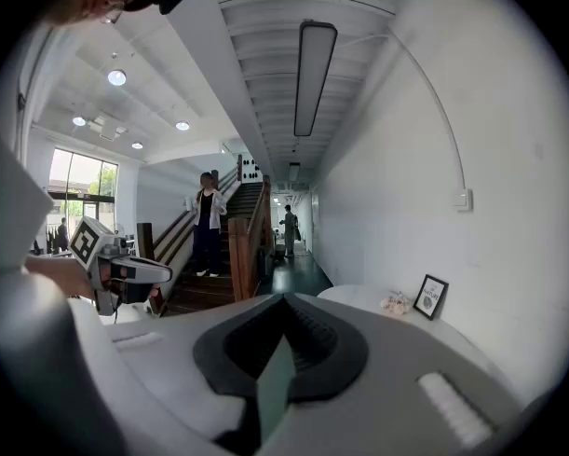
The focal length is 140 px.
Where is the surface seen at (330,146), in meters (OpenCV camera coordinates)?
(0.844, -1.489, 2.306)

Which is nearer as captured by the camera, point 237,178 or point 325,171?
point 325,171

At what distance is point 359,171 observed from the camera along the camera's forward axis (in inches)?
53.63

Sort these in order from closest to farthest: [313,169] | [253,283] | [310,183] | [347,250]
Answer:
1. [347,250]
2. [253,283]
3. [313,169]
4. [310,183]

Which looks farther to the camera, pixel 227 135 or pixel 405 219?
pixel 227 135

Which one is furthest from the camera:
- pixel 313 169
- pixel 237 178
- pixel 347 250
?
pixel 237 178

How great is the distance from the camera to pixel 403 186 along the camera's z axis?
773 millimetres

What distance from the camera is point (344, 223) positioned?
192.9 centimetres

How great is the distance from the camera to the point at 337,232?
7.270ft

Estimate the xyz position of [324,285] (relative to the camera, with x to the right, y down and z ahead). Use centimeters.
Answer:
(77.7, 112.6, 258.8)

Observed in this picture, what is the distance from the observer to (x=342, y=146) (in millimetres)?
1756

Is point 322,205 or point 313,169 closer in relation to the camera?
point 322,205

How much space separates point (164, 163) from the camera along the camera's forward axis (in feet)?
5.851

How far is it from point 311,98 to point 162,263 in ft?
9.179

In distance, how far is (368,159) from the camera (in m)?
1.173

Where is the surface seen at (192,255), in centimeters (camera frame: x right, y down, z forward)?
(-182.4, 54.6, 248.1)

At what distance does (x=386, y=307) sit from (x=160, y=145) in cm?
876.7

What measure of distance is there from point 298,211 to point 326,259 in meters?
3.077

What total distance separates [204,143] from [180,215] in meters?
5.144

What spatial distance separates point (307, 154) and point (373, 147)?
201.1cm

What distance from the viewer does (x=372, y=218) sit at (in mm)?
1190

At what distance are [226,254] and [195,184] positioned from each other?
172.7cm

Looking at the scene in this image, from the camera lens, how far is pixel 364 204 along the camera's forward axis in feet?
4.379
